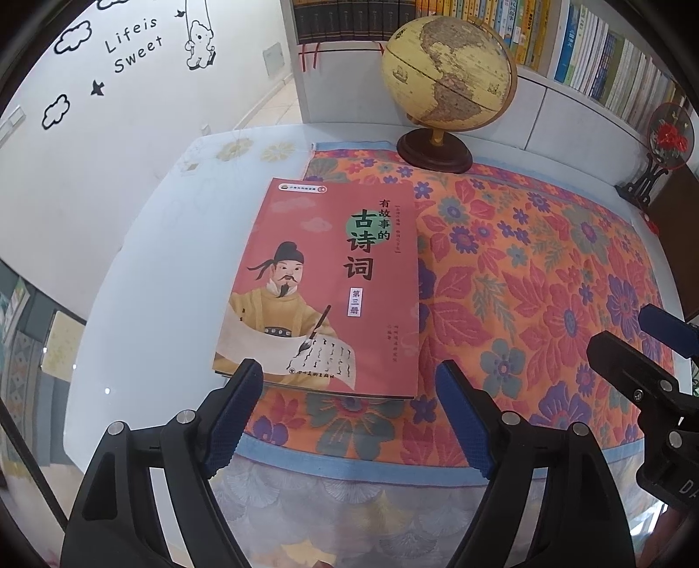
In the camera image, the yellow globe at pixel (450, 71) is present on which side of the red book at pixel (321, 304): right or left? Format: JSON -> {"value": "right"}
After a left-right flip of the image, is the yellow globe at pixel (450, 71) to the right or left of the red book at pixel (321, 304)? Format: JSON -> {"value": "left"}
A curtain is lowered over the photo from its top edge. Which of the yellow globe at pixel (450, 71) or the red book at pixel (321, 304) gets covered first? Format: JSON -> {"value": "the yellow globe"}
